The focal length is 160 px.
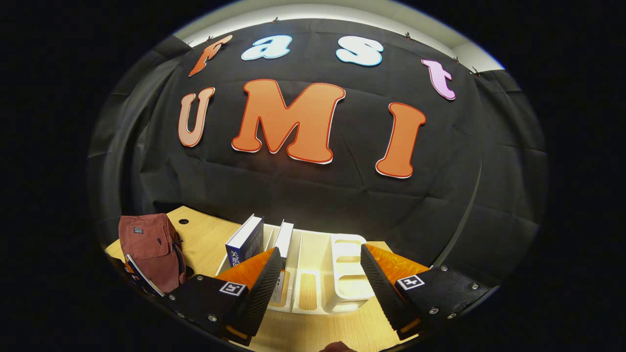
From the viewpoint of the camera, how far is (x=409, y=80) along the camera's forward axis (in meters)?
0.398

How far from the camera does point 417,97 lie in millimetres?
410

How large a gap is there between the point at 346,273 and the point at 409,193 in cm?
41.3

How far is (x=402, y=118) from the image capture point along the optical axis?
432 millimetres

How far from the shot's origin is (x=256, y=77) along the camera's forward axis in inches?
17.01

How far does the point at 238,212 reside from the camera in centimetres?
61.1

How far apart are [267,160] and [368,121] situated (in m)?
0.355

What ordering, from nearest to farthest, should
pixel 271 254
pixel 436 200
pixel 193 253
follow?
1. pixel 271 254
2. pixel 193 253
3. pixel 436 200

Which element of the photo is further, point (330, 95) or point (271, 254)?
point (330, 95)

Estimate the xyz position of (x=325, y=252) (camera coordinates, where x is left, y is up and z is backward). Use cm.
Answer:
(-3.3, -22.8, -40.1)

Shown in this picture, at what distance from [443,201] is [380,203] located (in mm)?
343

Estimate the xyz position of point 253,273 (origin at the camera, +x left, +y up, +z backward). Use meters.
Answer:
(0.044, -0.077, -0.090)

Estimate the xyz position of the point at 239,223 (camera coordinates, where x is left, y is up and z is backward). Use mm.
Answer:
(345, -229, -652)

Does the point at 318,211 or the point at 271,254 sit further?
the point at 318,211

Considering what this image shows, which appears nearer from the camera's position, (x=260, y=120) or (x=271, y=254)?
(x=271, y=254)

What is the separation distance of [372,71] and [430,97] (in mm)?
257

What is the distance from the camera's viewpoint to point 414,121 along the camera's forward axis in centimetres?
43.1

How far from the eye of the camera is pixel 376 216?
57.7 cm

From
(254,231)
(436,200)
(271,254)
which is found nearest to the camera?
(271,254)

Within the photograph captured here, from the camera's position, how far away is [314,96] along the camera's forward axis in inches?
16.96

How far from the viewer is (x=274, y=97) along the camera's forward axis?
0.437 meters

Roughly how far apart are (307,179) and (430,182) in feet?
1.585

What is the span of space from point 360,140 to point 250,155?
36.3 cm
